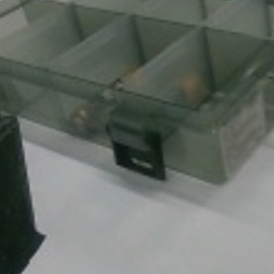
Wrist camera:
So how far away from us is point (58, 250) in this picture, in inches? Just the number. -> 9.0
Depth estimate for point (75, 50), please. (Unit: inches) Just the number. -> 11.0
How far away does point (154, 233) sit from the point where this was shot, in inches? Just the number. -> 8.7
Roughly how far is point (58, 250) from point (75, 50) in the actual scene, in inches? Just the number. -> 4.1
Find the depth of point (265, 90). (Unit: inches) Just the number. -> 9.4
